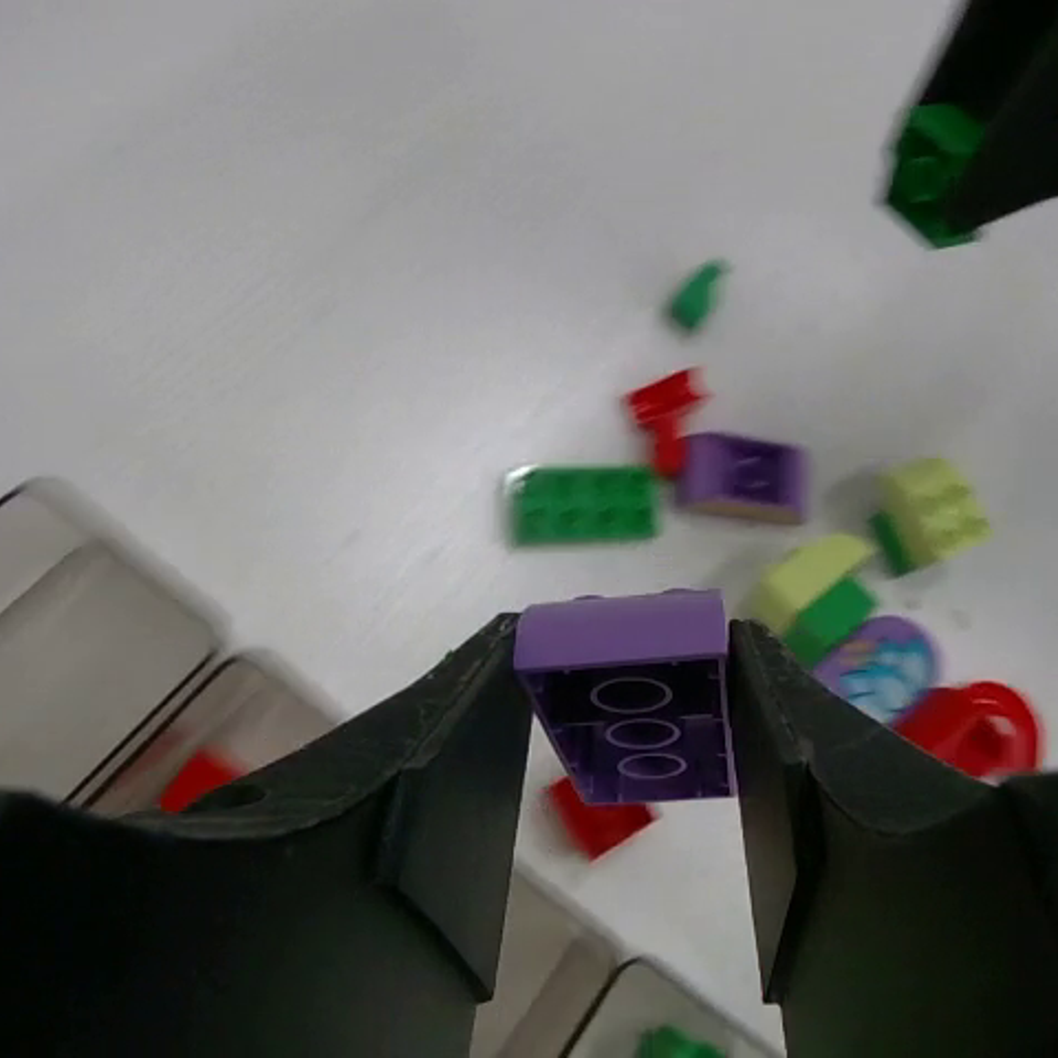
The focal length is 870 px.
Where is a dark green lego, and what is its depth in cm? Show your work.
Position in the image: (563, 505)
Opposite edges: (513, 507), (656, 501)
Size in pixels = √((656 − 513)² + (507 − 501)²) = 143 px
Real size ≈ 6.1 cm
Depth = focal length × real size ÷ size in pixels = 870 × 6.1 ÷ 143 = 37.1 cm
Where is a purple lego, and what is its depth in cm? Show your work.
Position in the image: (735, 474)
Opposite edges: (687, 468), (804, 486)
Size in pixels = √((804 − 687)² + (486 − 468)²) = 118 px
Real size ≈ 5.3 cm
Depth = focal length × real size ÷ size in pixels = 870 × 5.3 ÷ 118 = 39.1 cm
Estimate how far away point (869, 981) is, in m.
0.060
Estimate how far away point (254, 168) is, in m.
0.367
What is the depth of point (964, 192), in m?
0.253
